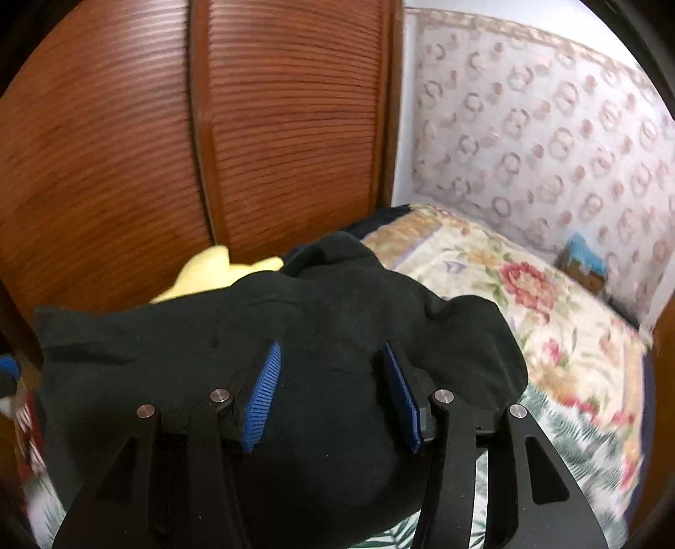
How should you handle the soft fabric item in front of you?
Pinch a fold of it firmly and lift slowly so that it doesn't slip or drag other things along.
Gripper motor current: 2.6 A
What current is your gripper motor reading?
2.6 A
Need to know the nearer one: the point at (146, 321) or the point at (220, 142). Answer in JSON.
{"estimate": "point at (146, 321)"}
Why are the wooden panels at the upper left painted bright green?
They aren't green; the wooden panels are reddish-brown.
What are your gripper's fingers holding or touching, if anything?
They appear to be gripping or pressing against a piece of black fabric.
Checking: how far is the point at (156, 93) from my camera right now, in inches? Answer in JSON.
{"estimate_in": 13.9}
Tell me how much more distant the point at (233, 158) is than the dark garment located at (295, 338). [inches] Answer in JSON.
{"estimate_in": 17.1}
